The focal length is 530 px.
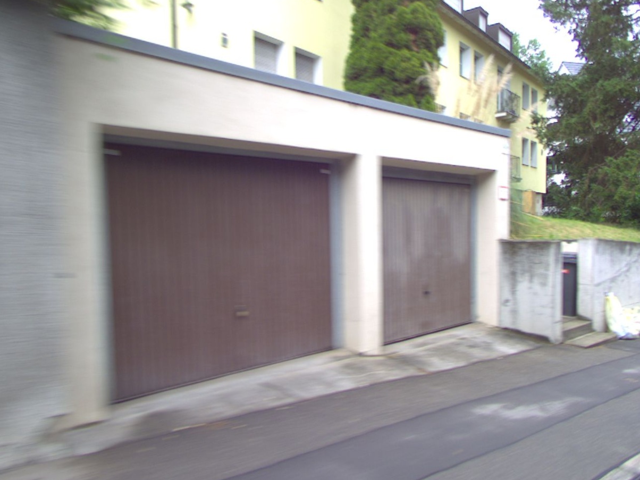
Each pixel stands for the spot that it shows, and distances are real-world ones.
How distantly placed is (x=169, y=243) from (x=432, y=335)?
4.20m

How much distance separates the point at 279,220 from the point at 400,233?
2113 mm

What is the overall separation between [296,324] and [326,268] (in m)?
0.75

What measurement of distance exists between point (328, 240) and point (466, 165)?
2893 mm

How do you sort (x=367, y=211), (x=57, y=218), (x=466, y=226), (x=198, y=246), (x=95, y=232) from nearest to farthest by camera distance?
(x=57, y=218) < (x=95, y=232) < (x=198, y=246) < (x=367, y=211) < (x=466, y=226)

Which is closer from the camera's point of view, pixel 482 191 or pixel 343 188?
pixel 343 188

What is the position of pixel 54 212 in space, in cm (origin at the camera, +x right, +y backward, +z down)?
(-173, -339, -17)

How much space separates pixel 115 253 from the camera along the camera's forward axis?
4.36 metres

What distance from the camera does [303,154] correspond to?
19.2 ft

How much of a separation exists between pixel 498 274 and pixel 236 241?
4808 millimetres

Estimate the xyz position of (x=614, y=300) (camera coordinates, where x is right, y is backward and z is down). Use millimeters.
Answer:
(5003, -9100, 989)

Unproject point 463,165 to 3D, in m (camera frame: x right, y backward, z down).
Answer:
(2.11, -7.85, -1.05)

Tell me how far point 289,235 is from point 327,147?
0.99 metres

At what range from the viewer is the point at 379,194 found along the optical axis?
6737 millimetres

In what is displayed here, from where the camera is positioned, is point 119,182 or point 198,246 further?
point 198,246

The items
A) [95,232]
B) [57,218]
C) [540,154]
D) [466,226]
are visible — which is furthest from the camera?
[540,154]

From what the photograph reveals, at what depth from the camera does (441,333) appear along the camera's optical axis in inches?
298

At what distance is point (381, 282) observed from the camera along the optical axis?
6.79 m

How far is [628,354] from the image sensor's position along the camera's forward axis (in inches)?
289

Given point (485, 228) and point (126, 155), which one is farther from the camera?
point (485, 228)

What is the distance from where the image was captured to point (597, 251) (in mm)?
8809

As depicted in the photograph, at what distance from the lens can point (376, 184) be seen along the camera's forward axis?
6.27m

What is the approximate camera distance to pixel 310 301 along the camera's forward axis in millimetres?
5903
